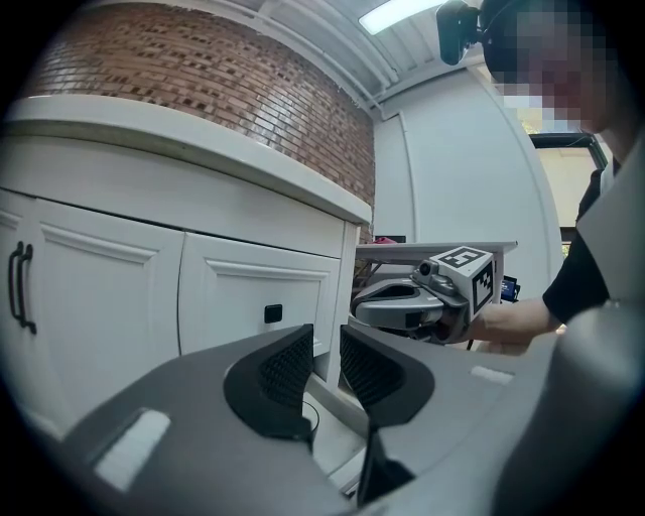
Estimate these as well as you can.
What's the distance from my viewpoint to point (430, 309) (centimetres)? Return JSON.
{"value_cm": 14.5}
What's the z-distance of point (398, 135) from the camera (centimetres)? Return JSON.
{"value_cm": 127.1}
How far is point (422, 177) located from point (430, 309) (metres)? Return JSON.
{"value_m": 1.465}
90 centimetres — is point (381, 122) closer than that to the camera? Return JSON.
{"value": false}
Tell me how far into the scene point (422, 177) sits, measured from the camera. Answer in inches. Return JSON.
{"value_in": 44.5}
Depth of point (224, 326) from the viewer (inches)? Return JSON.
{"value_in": 7.4}
